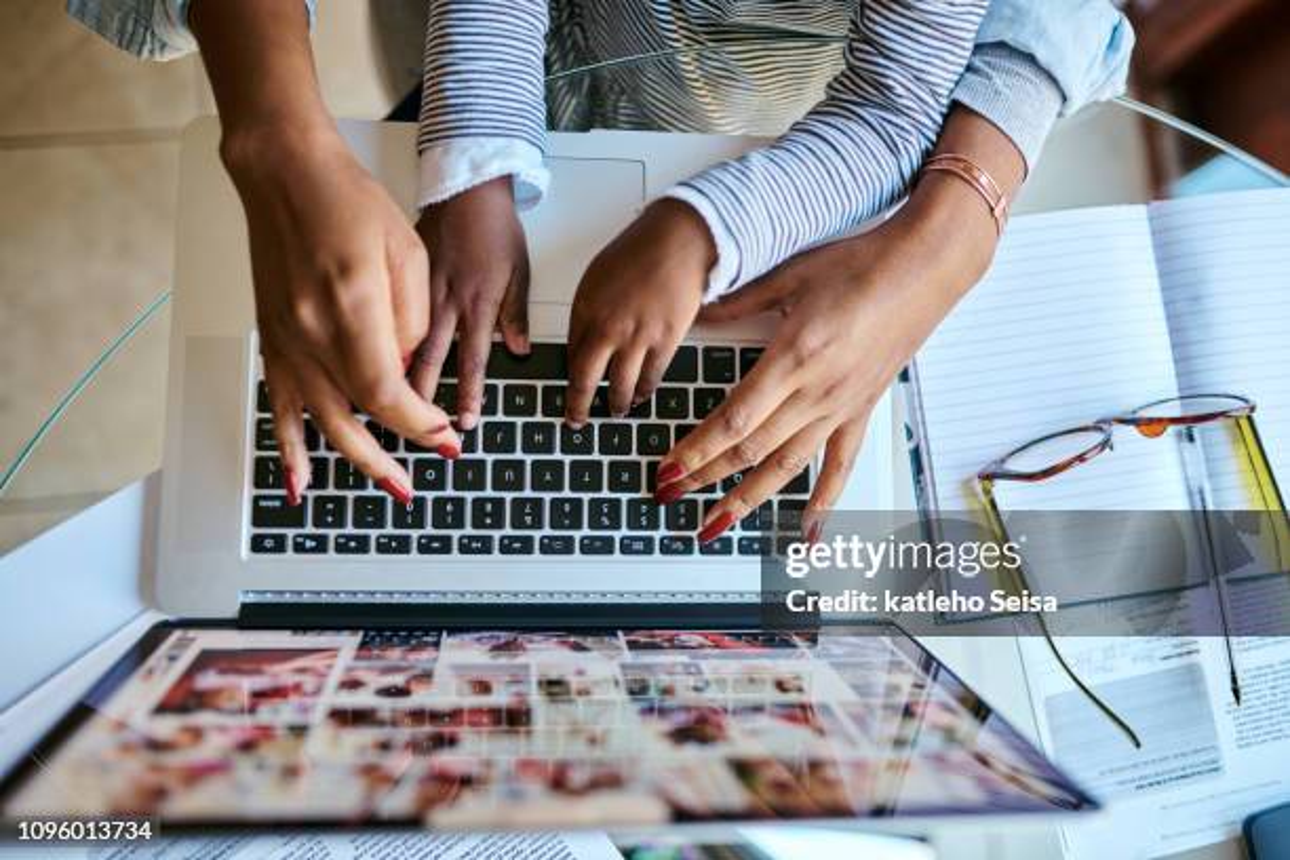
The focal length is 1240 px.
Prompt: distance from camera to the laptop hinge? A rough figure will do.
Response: The distance from the camera to the laptop hinge is 59 cm.

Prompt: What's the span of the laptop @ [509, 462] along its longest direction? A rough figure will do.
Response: Measured along its longest side, the laptop @ [509, 462] is about 35 cm.

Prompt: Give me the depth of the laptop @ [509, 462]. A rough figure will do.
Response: The laptop @ [509, 462] lies at roughly 60 cm from the camera.

